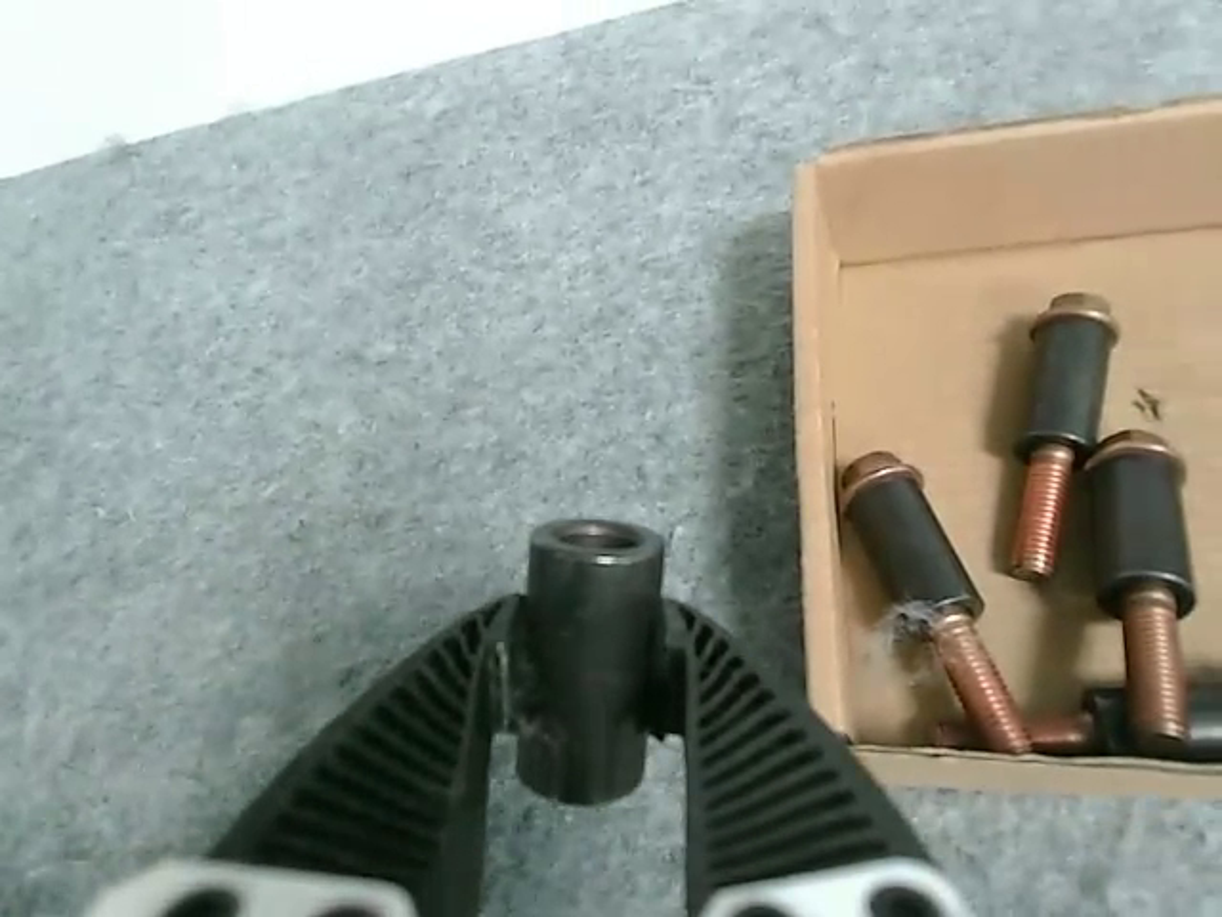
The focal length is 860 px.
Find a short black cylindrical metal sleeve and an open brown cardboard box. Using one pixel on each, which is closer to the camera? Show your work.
Short black cylindrical metal sleeve: pixel (594, 575), depth ≈ 11.8 cm
Open brown cardboard box: pixel (820, 440), depth ≈ 18.3 cm
Compare the depths: 11.8 < 18.3
Closer to the camera: short black cylindrical metal sleeve
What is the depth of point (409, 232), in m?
0.32
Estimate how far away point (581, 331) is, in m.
0.27
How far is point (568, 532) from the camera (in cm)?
13.0
